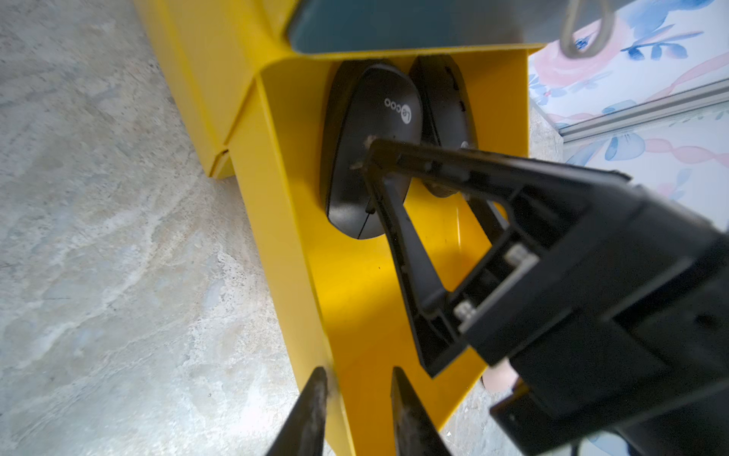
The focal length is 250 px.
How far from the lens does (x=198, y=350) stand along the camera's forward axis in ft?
0.58

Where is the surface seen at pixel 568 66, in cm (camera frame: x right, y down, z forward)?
(38.6, -28.4, 46.8)

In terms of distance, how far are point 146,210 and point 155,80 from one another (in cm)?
7.9

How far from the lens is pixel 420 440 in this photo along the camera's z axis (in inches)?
2.40

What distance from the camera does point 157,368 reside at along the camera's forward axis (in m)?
0.16

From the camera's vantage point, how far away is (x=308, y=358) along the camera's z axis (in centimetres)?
11.8

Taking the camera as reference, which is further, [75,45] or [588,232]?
[75,45]

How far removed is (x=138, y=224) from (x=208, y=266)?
0.155ft

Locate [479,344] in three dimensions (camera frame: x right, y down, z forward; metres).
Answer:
(0.032, 0.028, 0.068)

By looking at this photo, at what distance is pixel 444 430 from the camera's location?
1.082 ft

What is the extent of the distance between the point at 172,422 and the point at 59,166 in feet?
0.53

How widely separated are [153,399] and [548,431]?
0.694ft

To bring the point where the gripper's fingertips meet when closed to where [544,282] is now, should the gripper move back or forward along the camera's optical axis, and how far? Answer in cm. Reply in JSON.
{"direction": "back", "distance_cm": 3.9}

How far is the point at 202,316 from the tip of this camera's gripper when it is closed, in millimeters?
138

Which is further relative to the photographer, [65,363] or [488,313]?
[65,363]

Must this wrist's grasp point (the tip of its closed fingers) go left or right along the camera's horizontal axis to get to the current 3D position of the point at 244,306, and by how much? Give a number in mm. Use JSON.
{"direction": "left", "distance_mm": 87}

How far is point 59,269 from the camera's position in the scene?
5.49 inches

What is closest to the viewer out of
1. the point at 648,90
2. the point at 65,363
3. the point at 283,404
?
the point at 65,363

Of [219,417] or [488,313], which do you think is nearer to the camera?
[488,313]

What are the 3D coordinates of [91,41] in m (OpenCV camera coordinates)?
(-0.155, -0.103, 0.147)

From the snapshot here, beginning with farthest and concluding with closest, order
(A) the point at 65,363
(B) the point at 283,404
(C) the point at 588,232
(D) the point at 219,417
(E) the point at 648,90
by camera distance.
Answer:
(E) the point at 648,90 > (B) the point at 283,404 > (D) the point at 219,417 > (A) the point at 65,363 > (C) the point at 588,232

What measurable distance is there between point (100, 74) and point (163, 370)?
0.17m

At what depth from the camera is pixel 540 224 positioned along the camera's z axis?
6.1cm

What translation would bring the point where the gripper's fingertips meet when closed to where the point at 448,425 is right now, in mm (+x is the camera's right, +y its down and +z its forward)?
(118, 190, 241)

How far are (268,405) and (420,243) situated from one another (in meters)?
0.19

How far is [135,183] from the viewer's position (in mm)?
158

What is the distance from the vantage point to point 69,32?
142 millimetres
